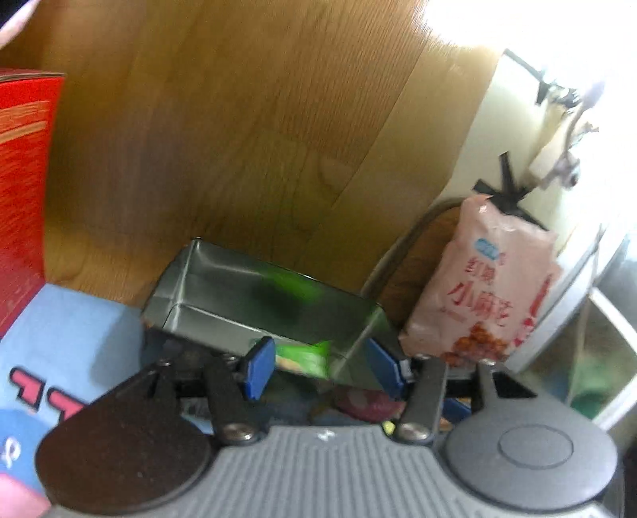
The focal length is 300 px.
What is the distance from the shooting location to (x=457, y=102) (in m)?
0.224

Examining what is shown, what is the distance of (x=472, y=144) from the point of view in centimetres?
28.1

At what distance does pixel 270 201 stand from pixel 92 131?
18.0cm

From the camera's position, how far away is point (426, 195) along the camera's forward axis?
0.276 m

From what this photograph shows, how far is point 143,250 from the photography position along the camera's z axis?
9.90 inches

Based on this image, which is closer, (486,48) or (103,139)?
(103,139)

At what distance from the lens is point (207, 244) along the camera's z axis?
24.8 cm

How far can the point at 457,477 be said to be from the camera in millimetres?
44

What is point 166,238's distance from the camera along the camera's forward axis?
0.252m

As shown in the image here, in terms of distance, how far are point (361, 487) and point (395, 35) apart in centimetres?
27.7

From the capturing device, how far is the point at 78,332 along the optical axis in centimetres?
18.1

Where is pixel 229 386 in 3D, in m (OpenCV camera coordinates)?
(-0.029, 0.033, 0.080)

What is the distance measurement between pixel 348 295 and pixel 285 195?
0.388 feet

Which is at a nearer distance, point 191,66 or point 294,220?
point 191,66

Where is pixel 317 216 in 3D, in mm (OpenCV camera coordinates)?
(-9, -54, 276)

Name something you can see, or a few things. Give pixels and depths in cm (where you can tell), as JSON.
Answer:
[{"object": "shiny metal tin", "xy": [223, 287], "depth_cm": 25.4}, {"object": "green snack packet", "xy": [304, 356]}, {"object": "red box", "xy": [24, 179]}, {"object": "light blue box", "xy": [67, 334]}, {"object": "white wall", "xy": [513, 132], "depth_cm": 28.2}, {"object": "pink snack bag", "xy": [483, 287], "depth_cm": 29.6}]

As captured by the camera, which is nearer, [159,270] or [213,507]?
[213,507]

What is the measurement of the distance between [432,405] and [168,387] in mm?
76
